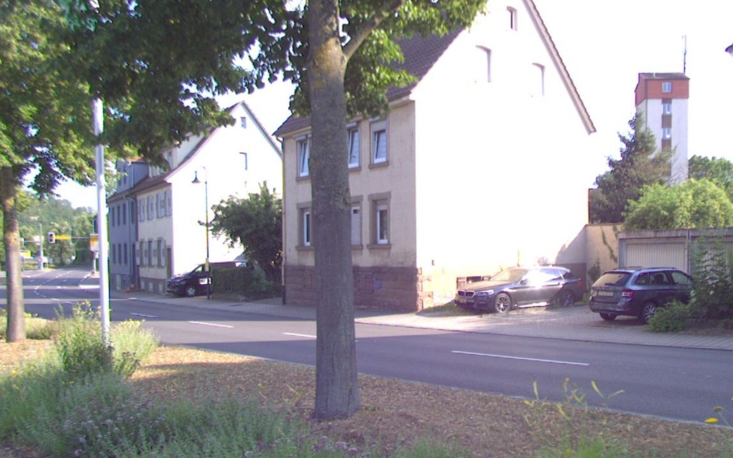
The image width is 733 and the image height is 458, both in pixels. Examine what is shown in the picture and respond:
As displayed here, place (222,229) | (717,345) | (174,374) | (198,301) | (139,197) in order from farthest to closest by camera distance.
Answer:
(139,197), (198,301), (222,229), (717,345), (174,374)

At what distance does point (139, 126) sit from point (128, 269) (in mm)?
47161

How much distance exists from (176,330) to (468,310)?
897 centimetres

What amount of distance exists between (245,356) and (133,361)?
11.0ft

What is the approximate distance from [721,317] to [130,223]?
44.3 m

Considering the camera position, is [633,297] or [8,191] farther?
[633,297]

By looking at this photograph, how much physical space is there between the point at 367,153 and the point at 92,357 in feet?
55.1

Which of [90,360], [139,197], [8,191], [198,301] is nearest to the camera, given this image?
[90,360]

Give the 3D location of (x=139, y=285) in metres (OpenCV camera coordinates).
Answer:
(-15.86, 3.99, 48.00)

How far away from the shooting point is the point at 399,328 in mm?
18773

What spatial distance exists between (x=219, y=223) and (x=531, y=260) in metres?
17.4

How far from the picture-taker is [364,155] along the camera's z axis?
23830 mm

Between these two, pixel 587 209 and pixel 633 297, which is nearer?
pixel 633 297

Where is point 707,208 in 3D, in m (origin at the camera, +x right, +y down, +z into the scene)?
(12.88, -0.78, 22.81)

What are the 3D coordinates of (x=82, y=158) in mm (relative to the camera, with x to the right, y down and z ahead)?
(-6412, -1516, 15865)

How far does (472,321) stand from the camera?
61.7 ft

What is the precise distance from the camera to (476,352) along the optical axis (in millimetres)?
12638

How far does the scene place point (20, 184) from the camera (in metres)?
16.1

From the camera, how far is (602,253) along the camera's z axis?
84.9 ft

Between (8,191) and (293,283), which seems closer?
(8,191)

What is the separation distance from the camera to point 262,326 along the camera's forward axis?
20.9 meters

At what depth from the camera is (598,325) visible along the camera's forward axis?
1622cm

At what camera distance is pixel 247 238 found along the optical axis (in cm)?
3434
